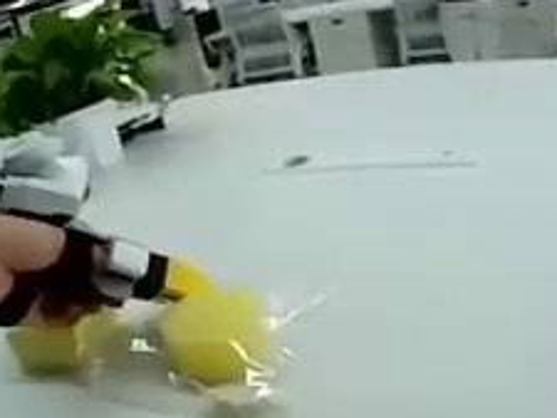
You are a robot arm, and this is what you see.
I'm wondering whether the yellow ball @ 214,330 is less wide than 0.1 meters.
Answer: yes
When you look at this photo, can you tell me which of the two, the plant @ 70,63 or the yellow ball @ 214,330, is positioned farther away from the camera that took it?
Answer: the plant
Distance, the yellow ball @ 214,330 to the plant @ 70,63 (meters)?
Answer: 0.683 meters
